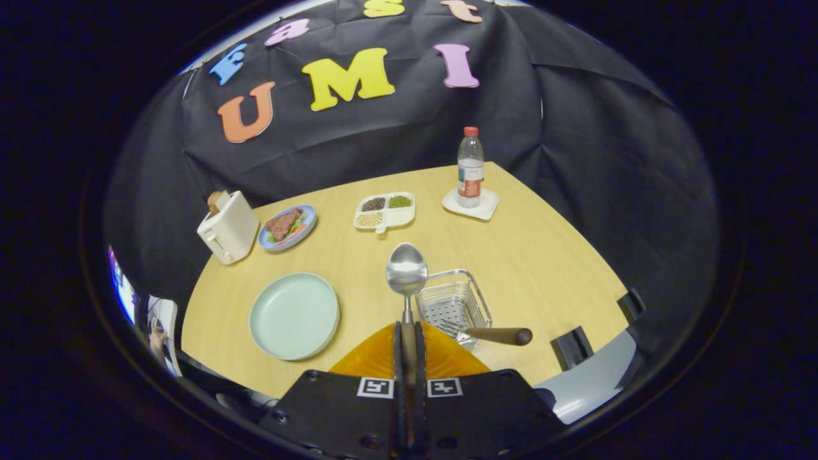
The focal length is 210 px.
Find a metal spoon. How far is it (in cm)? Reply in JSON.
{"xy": [407, 270], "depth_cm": 17.1}
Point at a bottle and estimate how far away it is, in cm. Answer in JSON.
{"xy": [470, 154], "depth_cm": 41.2}
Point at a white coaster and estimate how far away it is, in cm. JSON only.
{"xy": [484, 211], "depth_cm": 48.7}
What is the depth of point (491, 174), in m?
0.685
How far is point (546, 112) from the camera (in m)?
0.621
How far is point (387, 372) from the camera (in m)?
0.075
